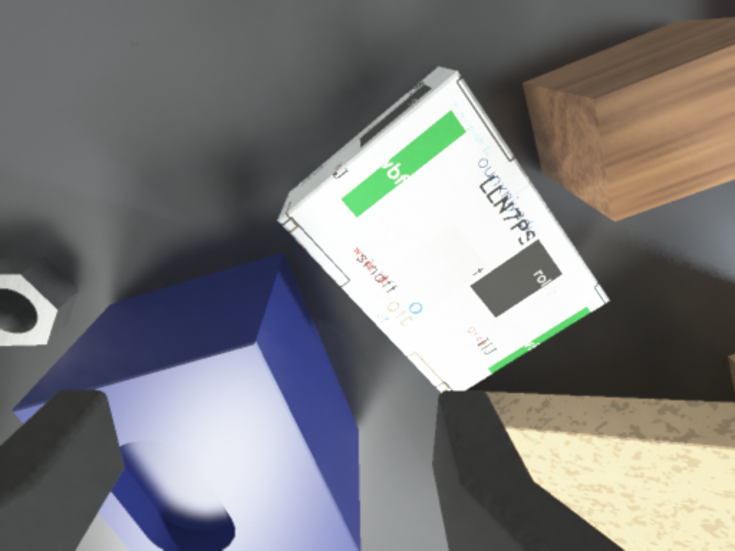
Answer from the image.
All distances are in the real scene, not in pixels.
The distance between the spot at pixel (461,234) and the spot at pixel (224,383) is 7.2cm.
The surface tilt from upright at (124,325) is 0°.
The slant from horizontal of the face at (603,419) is 90°.
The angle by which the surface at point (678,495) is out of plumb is 57°.
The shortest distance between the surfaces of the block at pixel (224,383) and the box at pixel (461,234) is 1.6cm.
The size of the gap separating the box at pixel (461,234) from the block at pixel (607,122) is 0.8cm.
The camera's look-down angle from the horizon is 64°.
